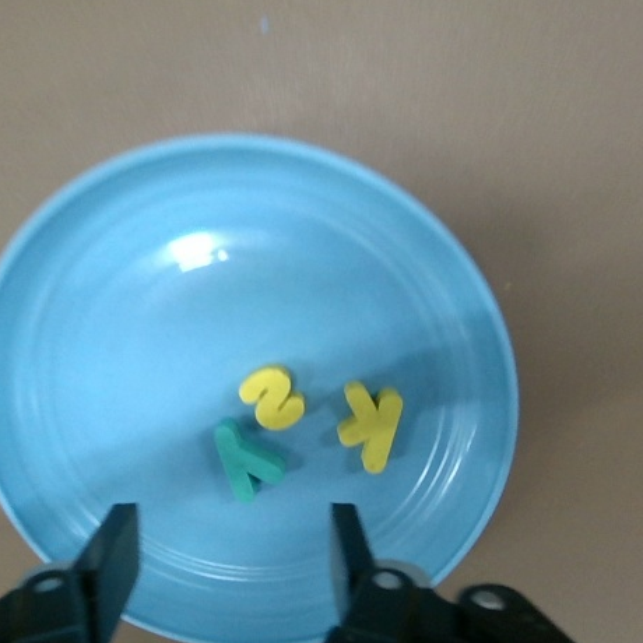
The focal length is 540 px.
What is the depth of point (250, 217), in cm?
19.1
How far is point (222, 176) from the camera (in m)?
0.184
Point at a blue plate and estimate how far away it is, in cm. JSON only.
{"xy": [199, 262], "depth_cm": 19.9}
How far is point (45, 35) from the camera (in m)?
0.193
